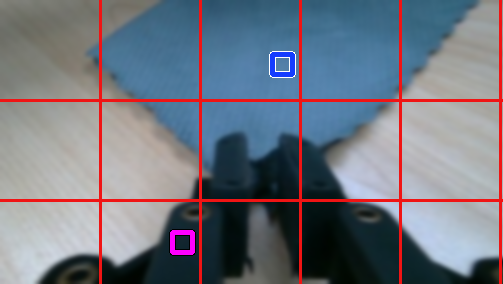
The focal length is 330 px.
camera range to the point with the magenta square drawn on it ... 6.1 cm
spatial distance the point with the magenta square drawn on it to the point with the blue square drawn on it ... 10.2 cm
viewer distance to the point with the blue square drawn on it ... 14.4 cm
